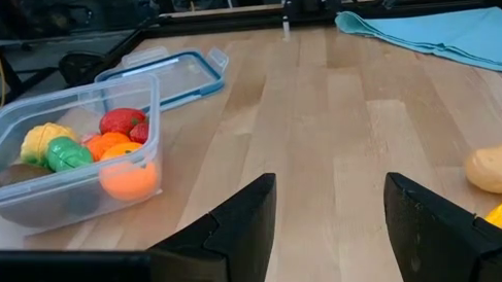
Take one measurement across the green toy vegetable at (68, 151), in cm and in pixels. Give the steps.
Actual size ≈ 3.7 cm
Opposite edges: (46, 157), (84, 148)
Size in the image = √((84 - 46)² + (157 - 148)²) = 39 px
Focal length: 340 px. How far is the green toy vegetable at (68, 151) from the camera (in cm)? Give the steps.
Distance = focal length · actual size / size in the image = 340 · 3.7 / 39 = 32.3 cm
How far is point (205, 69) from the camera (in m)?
0.539
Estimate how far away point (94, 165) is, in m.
0.268
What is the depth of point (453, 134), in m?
0.361
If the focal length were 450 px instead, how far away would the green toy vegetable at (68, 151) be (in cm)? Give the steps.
Distance = focal length · actual size / size in the image = 450 · 3.7 / 39 = 42.7 cm
